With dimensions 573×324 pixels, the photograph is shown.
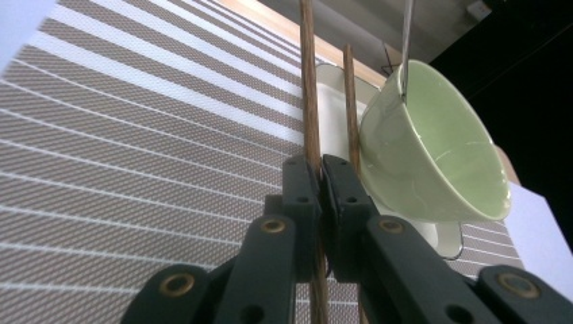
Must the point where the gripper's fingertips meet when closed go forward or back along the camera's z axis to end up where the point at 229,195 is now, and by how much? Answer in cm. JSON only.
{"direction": "forward", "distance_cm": 4.6}

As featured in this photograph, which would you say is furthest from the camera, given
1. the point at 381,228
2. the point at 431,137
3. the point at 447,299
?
the point at 431,137

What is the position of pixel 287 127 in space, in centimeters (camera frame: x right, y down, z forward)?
(0.0, -2.4, 20.8)

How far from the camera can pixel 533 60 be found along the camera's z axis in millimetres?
1105

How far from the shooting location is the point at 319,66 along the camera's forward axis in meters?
0.240

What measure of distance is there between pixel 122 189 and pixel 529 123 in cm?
148.5

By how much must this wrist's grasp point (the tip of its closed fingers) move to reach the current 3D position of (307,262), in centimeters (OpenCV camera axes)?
(-0.4, 1.8, -3.9)

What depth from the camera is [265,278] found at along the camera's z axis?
0.054m

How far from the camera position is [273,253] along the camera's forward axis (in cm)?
6.1

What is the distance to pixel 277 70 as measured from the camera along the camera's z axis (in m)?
0.230

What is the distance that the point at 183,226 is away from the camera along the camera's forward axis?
0.456 ft

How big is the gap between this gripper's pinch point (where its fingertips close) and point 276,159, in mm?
78

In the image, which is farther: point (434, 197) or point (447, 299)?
point (434, 197)

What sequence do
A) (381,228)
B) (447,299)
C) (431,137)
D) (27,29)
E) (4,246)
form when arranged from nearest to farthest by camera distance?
(447,299) → (381,228) → (4,246) → (27,29) → (431,137)

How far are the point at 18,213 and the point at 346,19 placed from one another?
64.81 inches

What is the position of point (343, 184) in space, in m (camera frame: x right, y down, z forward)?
(0.017, 0.006, 0.085)

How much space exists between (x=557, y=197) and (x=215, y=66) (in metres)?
1.410

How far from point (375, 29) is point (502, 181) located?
1.583 m

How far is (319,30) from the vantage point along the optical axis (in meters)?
1.745

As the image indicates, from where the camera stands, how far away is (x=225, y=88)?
0.630ft

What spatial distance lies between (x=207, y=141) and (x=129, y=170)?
0.147ft

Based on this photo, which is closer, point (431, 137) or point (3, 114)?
point (3, 114)

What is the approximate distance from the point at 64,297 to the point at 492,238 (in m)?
0.364

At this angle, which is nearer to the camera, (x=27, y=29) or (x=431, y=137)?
(x=27, y=29)

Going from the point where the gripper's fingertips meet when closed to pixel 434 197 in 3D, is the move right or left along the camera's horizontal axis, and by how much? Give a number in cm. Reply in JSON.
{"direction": "right", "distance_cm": 7.6}

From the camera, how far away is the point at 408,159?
0.552 ft

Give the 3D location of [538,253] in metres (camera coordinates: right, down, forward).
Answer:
(0.310, 0.113, 0.359)
